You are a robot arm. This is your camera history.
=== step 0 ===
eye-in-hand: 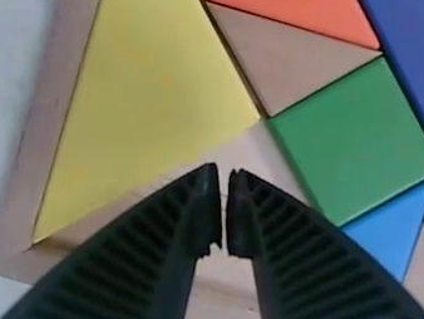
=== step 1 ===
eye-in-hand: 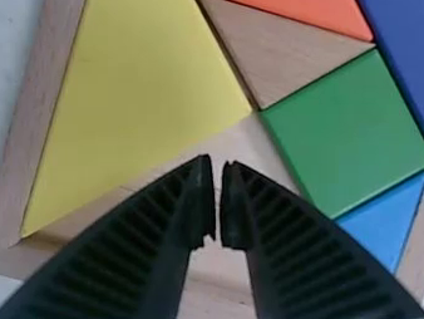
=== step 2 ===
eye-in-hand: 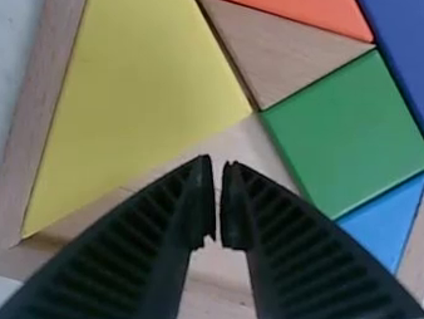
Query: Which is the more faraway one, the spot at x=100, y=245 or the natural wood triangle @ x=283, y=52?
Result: natural wood triangle @ x=283, y=52
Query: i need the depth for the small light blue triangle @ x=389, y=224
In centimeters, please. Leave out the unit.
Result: 15.7
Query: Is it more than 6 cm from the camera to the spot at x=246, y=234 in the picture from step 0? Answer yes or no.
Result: yes
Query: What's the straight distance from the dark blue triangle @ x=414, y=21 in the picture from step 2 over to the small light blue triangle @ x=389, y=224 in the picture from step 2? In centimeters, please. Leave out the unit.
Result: 5.6
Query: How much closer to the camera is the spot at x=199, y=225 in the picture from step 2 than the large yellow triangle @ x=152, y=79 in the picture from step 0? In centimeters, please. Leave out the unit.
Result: 3.2
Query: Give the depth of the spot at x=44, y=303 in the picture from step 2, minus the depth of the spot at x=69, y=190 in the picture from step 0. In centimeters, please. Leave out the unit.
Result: -7.1
